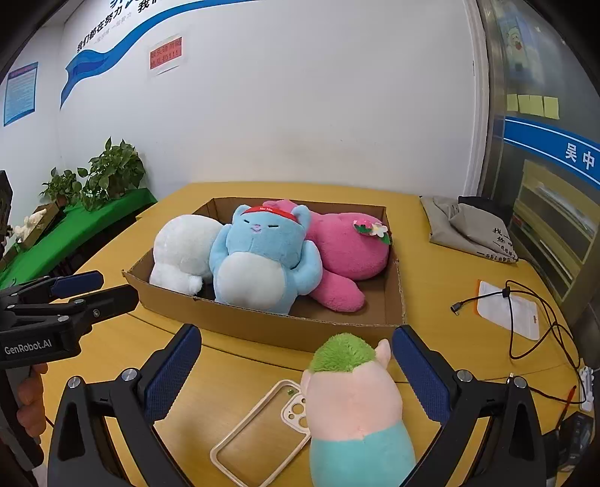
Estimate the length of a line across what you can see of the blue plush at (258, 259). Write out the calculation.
Physical size ≈ 17.5 cm
Opposite edges: (209, 259), (320, 260)
Size in the image = sqrt((320 - 209)^2 + (260 - 259)^2) = 111 px
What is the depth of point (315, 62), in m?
0.62
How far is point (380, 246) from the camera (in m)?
0.36
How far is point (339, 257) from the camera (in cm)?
36.8
